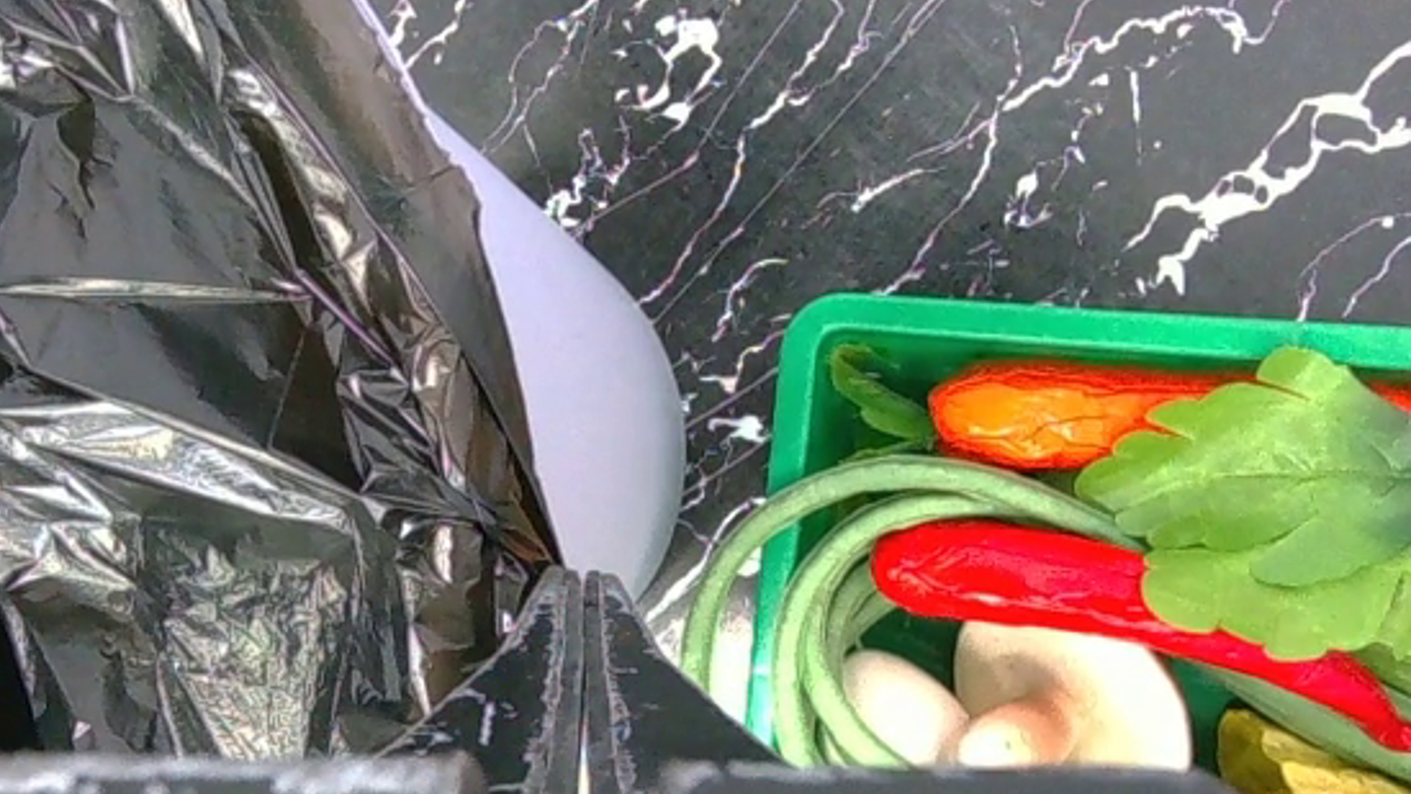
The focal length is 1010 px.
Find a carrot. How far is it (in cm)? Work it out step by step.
Position in the image: (1026, 417)
Edge pixels: (1089, 366), (1089, 463)
Apparent size = 463 - 366 = 97 px
Actual size ≈ 3.0 cm
Distance from the camera = focal length × actual size / apparent size = 1010 × 3.0 / 97 = 31.2 cm
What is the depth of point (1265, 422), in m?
0.280
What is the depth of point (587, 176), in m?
0.401
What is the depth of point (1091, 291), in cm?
35.2
